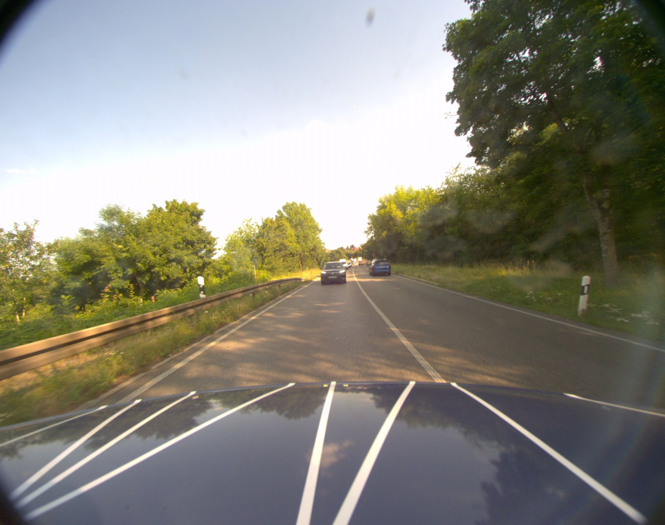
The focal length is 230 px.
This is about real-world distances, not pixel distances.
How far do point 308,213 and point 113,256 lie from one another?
119 feet

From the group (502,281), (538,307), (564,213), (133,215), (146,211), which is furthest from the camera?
(146,211)

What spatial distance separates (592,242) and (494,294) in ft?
41.2

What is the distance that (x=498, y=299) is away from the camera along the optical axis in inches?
338

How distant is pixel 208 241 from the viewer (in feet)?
65.1

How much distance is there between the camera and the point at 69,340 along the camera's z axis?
584cm

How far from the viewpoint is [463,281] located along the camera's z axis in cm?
1354

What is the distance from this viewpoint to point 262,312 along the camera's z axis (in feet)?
27.1

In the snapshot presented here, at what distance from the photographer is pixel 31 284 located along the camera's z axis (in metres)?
17.2

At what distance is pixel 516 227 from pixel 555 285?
1784 centimetres

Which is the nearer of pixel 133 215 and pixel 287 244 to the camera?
pixel 133 215

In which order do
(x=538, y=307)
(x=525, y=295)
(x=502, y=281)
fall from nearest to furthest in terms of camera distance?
(x=538, y=307) < (x=525, y=295) < (x=502, y=281)

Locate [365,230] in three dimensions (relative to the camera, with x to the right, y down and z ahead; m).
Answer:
(9.54, -10.44, 70.32)

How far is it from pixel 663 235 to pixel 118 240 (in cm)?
3092

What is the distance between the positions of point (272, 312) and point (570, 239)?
22.1 meters

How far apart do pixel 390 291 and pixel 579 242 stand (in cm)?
1494

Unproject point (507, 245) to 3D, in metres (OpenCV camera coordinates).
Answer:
(18.33, -2.02, 24.58)

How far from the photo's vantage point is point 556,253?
18.0 m

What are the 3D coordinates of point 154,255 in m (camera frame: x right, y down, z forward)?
(-11.11, -0.61, 14.48)

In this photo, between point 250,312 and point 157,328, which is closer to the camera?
point 157,328

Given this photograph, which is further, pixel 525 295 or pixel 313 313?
pixel 525 295

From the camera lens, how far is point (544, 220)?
21.4 meters

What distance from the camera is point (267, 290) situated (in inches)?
422
